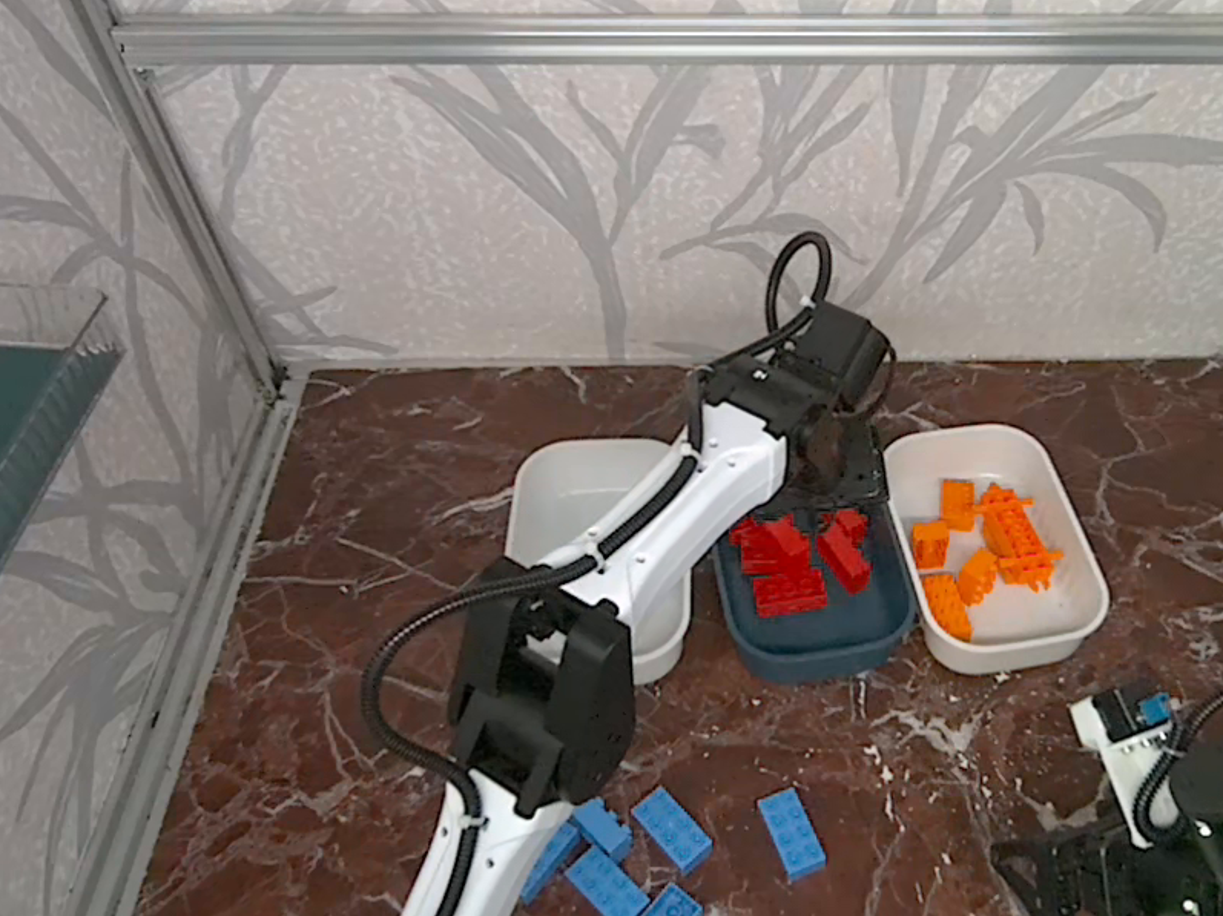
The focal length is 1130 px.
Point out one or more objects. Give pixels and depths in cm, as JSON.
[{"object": "orange lego chassis plate", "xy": [1013, 537], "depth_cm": 103.5}, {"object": "red brick right upside down", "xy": [781, 593], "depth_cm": 102.1}]
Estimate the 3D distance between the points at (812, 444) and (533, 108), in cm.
49.3
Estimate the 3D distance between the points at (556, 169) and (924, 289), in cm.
40.1
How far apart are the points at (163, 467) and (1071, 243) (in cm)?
92.5
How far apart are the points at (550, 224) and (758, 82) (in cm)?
26.0
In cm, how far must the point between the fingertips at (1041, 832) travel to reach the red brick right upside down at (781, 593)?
33.9
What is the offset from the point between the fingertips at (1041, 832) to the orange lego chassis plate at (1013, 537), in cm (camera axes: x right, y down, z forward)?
4.4, -18.0, 27.8
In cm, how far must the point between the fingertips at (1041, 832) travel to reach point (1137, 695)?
14.5
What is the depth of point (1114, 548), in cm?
108.6
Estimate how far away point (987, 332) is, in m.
1.25
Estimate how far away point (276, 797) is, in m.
0.93
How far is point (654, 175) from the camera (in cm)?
109.0
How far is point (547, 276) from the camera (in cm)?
118.2
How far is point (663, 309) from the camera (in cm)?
121.9
